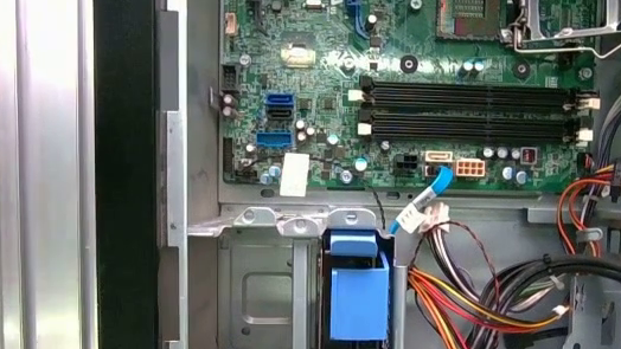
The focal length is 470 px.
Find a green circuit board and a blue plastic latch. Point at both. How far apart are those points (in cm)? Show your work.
Green circuit board: pixel (296, 45), depth: about 29.8 cm
Blue plastic latch: pixel (346, 243), depth: about 16.2 cm
Offset across the image: about 12.6 cm
Depth offset = 29.8 - 16.2 = 13.6 cm
Distance = sqrt(offset across the image^2 + depth offset^2) = sqrt(12.6^2 + 13.6^2) = 18.5 cm
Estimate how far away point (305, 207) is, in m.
0.311
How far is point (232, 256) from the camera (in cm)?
31.9
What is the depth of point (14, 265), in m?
0.315
